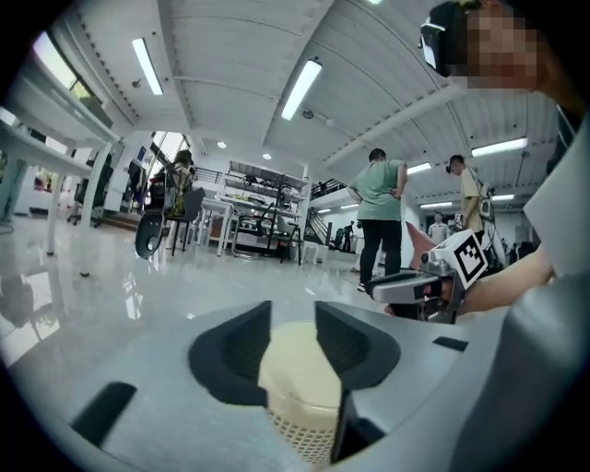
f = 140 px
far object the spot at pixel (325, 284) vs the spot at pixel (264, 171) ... The spot at pixel (264, 171)
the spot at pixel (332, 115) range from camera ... 7.2 feet
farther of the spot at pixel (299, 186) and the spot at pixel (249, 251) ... The spot at pixel (299, 186)
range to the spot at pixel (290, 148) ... 11.7 feet
